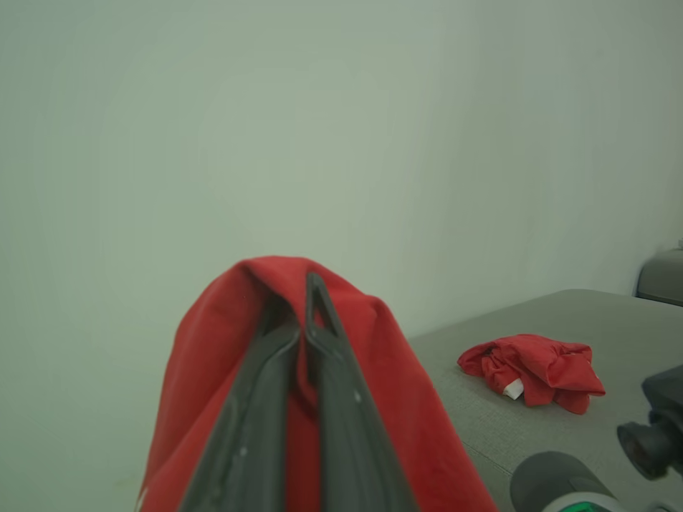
Give an estimate of the distance between the point at x=86, y=432 and the light-grey seat located at x=611, y=321. (Unit: mm)
=> Roughly 1126 mm.
Is the point at x=549, y=186 more remote from the camera than the light-grey seat located at x=611, y=321? (Y/N)
=> Y.
Quick one: depth of the point at x=517, y=276 (mm)?
=> Roughly 1132 mm.
Depth of the point at x=428, y=301 from the viewer (mm)?
=> Roughly 889 mm.
So how far away from us is the point at x=395, y=110 in this picture (mm)?
=> Roughly 711 mm.
Which is closer: the point at x=413, y=221, the point at x=86, y=432?
=> The point at x=86, y=432.
Estimate depth: the point at x=127, y=34. (Unit: mm)
=> Roughly 407 mm.
